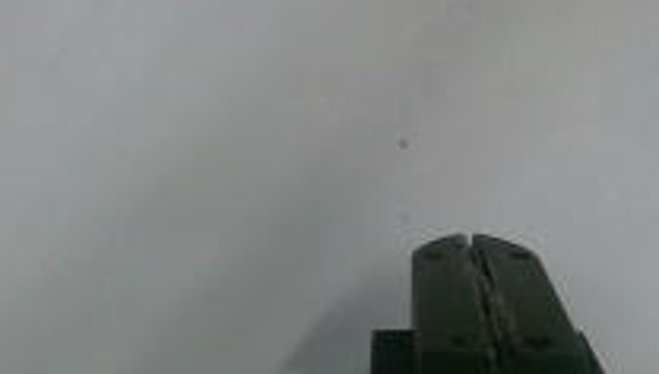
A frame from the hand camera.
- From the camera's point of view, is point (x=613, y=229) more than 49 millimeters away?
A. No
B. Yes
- B.
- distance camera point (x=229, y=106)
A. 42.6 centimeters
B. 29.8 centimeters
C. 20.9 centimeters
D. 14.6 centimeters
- D.
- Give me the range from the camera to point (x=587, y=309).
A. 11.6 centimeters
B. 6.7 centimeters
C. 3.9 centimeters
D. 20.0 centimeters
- A.
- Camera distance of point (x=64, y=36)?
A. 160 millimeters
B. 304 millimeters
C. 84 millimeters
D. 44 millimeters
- A.
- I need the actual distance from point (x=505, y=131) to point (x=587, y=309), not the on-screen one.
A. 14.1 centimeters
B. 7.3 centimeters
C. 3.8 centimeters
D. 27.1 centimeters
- C.
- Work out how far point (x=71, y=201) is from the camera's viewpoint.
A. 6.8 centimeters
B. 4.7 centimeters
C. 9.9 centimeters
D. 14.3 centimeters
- D.
